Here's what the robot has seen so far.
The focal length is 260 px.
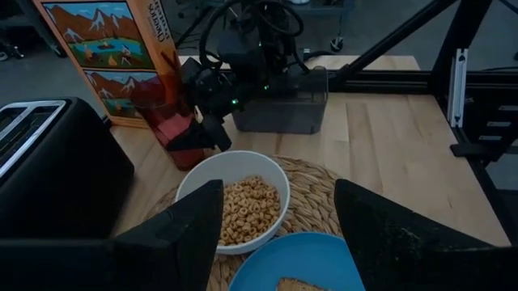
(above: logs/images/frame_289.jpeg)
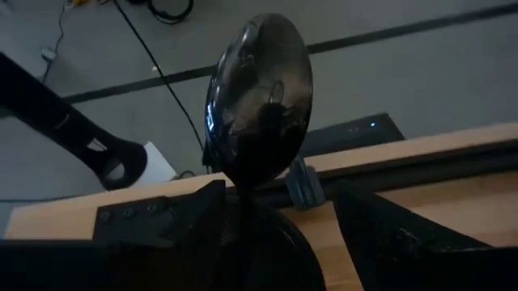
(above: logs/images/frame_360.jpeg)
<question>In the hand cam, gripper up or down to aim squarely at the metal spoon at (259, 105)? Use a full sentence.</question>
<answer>For pointing at the metal spoon at (259, 105), the required shift in the wrist image is up.</answer>
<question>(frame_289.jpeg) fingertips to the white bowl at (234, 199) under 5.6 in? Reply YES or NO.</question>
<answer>NO</answer>
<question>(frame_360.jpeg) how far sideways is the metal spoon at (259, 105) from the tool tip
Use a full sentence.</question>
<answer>Lining my fingers up with the metal spoon at (259, 105) takes a sideways move of 0.4 in left.</answer>
